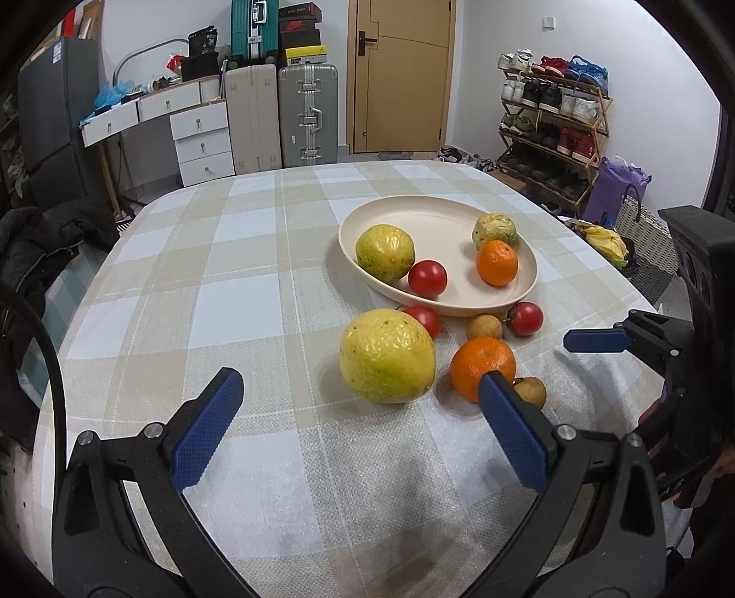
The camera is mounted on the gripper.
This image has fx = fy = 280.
> Which has the larger distance to the camera, the point at (212, 479) or the point at (203, 112)?
The point at (203, 112).
> need distance the point at (437, 110) to the point at (203, 112)
194.2 cm.
> Estimate the camera's range to the point at (437, 110).
212.3 cm.
